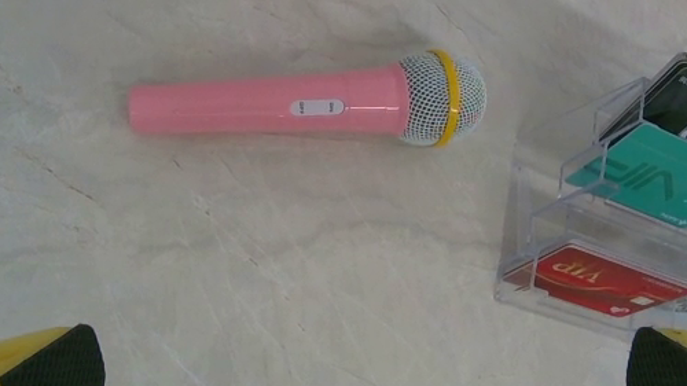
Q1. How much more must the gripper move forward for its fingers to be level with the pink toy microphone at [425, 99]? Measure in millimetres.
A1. 183

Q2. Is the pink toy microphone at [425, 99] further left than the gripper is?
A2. nope

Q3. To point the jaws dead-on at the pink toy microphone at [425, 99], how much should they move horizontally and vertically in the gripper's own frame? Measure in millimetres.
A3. right by 32, then down by 21

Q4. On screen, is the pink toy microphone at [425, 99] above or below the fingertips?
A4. above

